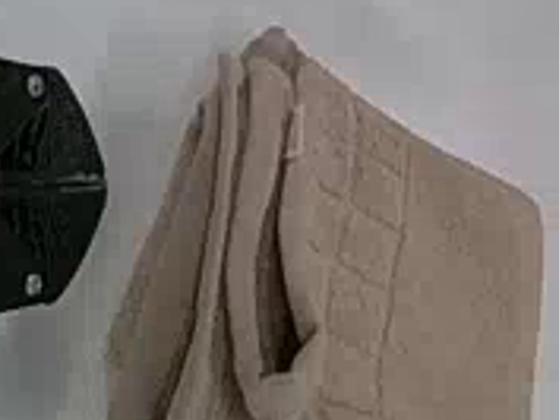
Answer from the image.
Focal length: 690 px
Measure the straight-line distance from pixel (108,26) to pixel (311,285).
A: 5.4 in B: 2.6 in C: 23.7 in D: 11.3 in
A
What's the distance to pixel (102,102) from the camera position?
A: 3.7 in B: 5.3 in C: 7.6 in D: 10.8 in
D
What's the distance to pixel (150,345) from the camera position?
A: 20.3 in B: 4.6 in C: 9.6 in
C
If I drew a straight line from pixel (102,102) to pixel (456,298), how long would it be?
A: 6.9 in B: 10.7 in
A
Which sits in front relative to the camera, pixel (453,124) or pixel (456,298)?
A: pixel (453,124) B: pixel (456,298)
B
Along the viewing direction, how far away is pixel (311,285)?
A: 4.7 in B: 10.0 in
B
is pixel (108,26) closer than 5.1 in to the camera
A: No B: Yes
A
